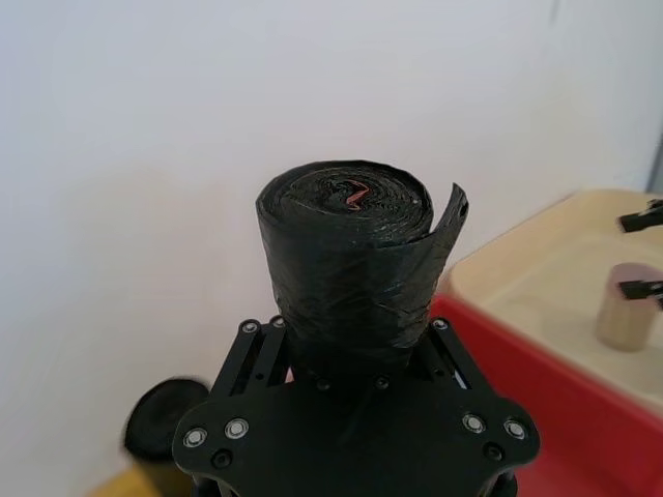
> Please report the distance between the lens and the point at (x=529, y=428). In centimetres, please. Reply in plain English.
The estimated depth of the point at (x=529, y=428) from the camera is 10.5 cm.
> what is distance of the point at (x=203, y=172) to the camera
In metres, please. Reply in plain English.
From the viewpoint of this photo, the point at (x=203, y=172) is 0.246 m away.
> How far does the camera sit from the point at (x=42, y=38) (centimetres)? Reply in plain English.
The depth of the point at (x=42, y=38) is 18.2 cm.
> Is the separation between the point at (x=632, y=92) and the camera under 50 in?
yes
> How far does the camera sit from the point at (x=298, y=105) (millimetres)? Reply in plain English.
The point at (x=298, y=105) appears at a camera distance of 269 mm.
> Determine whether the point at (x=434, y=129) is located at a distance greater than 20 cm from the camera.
yes
